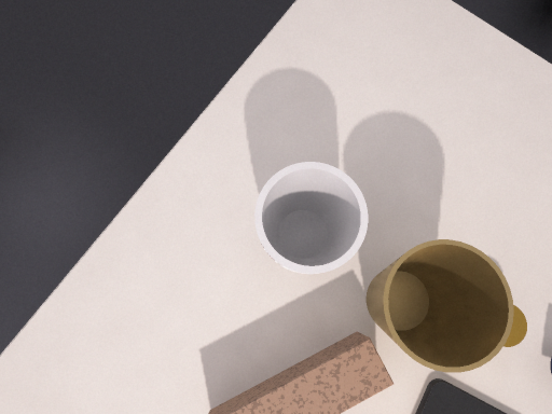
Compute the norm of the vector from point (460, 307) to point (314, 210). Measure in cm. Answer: approx. 13 centimeters
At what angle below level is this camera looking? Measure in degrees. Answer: approx. 79°
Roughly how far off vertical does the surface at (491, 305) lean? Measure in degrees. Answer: approx. 6°
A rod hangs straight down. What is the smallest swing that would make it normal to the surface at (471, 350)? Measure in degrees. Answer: approx. 84°
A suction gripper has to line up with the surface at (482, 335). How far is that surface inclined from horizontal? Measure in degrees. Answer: approx. 84°
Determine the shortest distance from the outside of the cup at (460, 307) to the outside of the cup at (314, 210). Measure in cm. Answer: approx. 2 centimeters
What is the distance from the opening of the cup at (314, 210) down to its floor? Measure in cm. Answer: approx. 9 centimeters
